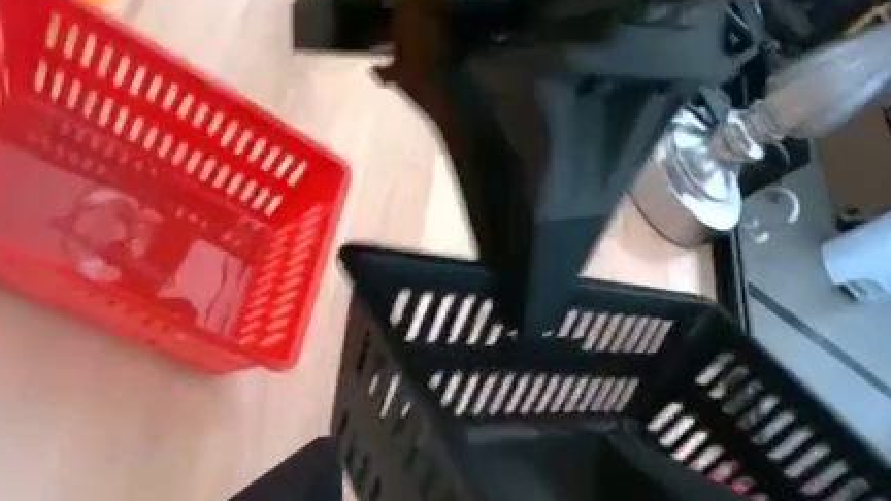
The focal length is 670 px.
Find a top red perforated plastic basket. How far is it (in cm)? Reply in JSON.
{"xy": [69, 165], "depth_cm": 29.2}
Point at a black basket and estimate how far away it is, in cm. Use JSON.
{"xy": [646, 361], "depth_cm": 23.3}
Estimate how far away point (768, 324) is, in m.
2.470
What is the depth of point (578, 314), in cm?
20.1
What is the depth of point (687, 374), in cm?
23.4
